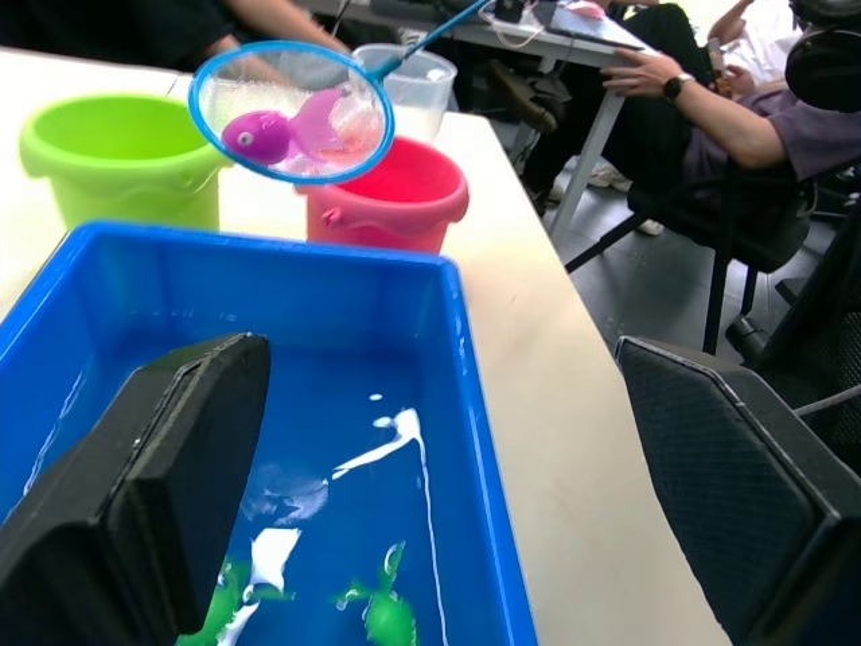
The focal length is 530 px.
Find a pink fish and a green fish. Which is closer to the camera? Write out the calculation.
Pink fish: pixel (264, 137), depth ≈ 25.1 cm
Green fish: pixel (390, 619), depth ≈ 19.0 cm
Comparison: 19.0 < 25.1
Closer to the camera: green fish
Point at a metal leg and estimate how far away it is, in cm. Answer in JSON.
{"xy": [606, 120], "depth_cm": 124.5}
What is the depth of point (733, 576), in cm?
6.8
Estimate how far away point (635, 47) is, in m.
1.127
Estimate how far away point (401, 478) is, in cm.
24.8
